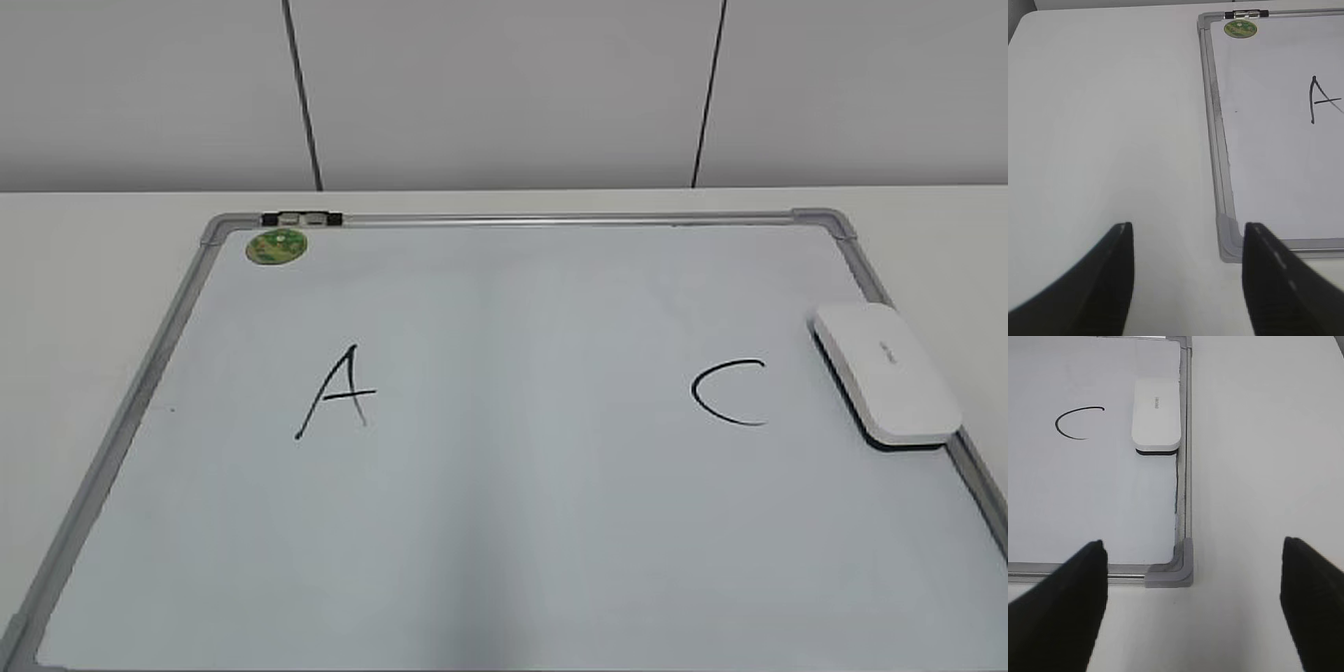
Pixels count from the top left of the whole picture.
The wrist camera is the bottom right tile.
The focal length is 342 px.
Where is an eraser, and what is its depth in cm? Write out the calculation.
Pixel: (1156, 413)
Opposite edges: (1132, 415), (1181, 415)
Size in pixels = 1181 − 1132 = 49 px
Physical size ≈ 6.3 cm
Distance from the camera = focal length × physical size ÷ size in pixels = 342 × 6.3 ÷ 49 = 44.0 cm
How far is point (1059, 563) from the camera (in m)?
0.344
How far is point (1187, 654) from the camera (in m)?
0.305
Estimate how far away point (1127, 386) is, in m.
0.513
